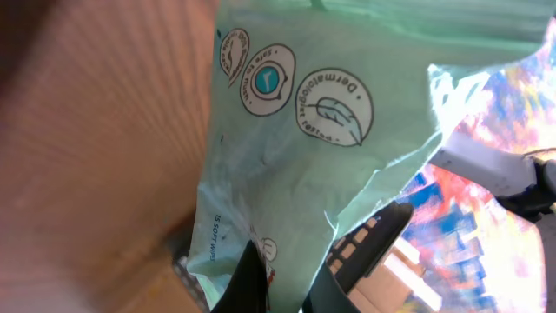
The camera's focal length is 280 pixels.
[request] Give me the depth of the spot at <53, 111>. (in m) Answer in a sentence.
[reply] That's 0.121m.
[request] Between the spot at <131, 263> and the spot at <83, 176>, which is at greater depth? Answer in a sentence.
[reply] The spot at <131, 263> is more distant.
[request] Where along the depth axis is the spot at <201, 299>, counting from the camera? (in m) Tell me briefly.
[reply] Looks like 0.454m.
